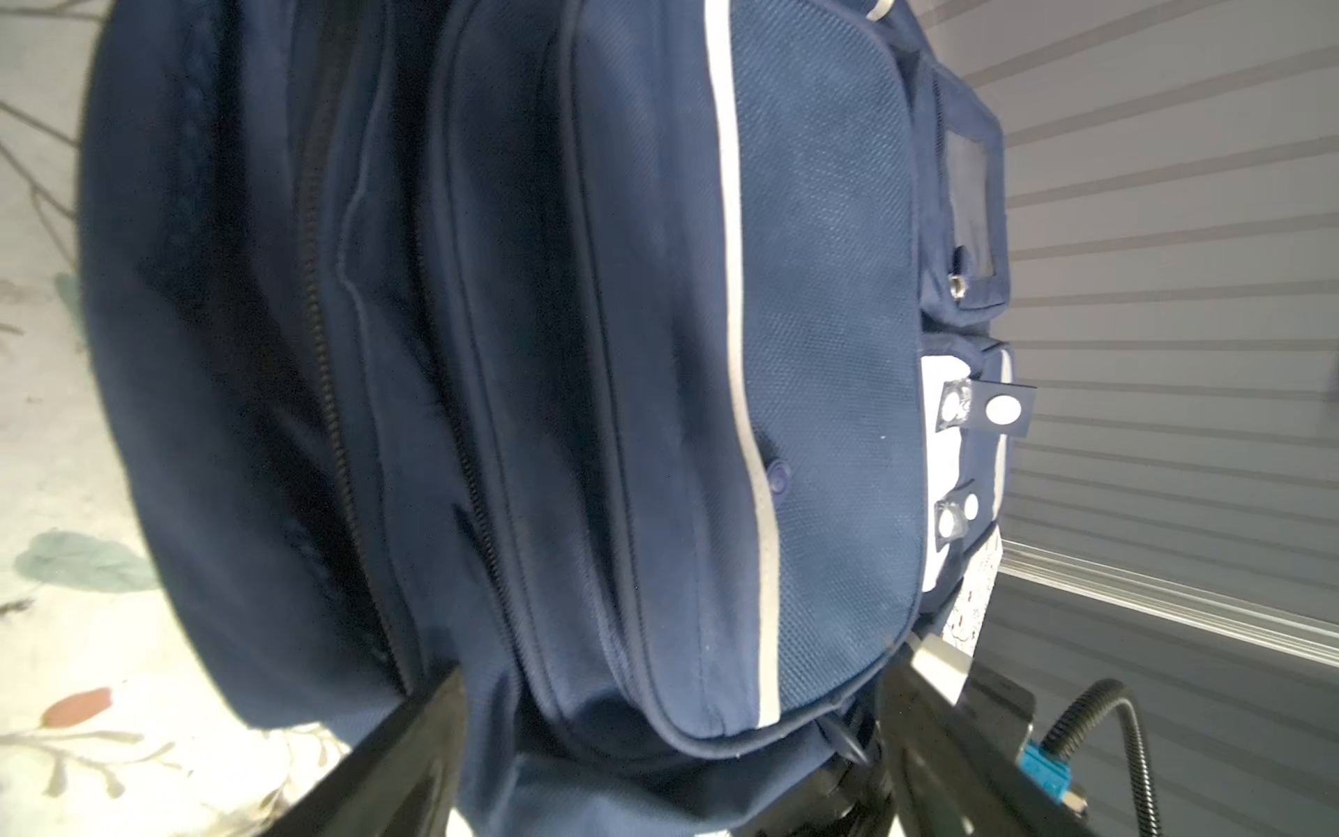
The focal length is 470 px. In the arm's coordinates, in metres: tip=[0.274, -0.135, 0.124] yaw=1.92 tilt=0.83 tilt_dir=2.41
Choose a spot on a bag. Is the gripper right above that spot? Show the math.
Bag: pixel (588, 216)
Spot straight below the gripper: (588, 634)
Offset right in the image ≈ -0.002 m
Offset up in the image ≈ 0.089 m
Image right, in the arm's axes = (cos(yaw), sin(yaw)) = (cos(1.92), sin(1.92)) = (-0.342, 0.940)
Image up, in the arm's axes = (-sin(yaw), cos(yaw)) = (-0.940, -0.342)
Move = offset right × image right + offset up × image up = -0.002 × (-0.342, 0.940) + 0.089 × (-0.940, -0.342) = (-0.083, -0.032) m
Goal = tip + move = (0.274, -0.135) + (-0.083, -0.032) = (0.191, -0.167) m
Length of the move = √((-0.083)² + (-0.032)²) = 0.089 m
Lined up (within 0.02 m)? 0.089 ≥ 0.02, so no
